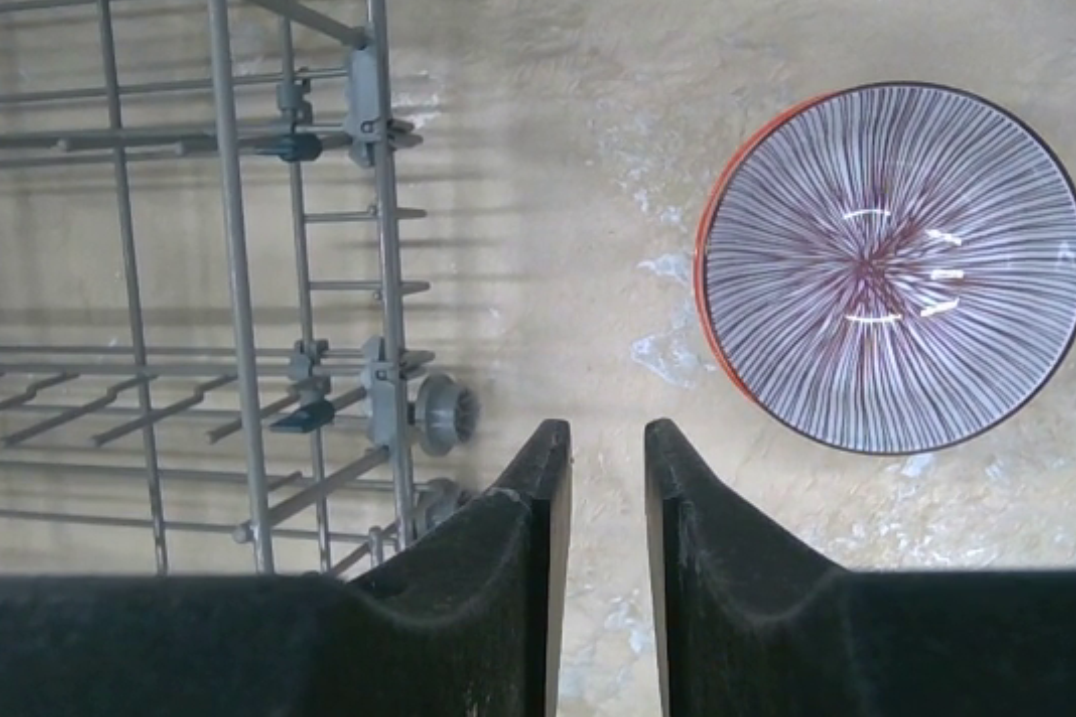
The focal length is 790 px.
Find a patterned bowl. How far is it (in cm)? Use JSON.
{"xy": [895, 238], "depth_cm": 27.6}
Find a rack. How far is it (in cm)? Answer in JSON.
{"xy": [45, 409], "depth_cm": 41.6}
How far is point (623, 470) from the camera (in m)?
0.355
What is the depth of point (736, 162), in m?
0.249
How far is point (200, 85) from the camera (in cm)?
37.0
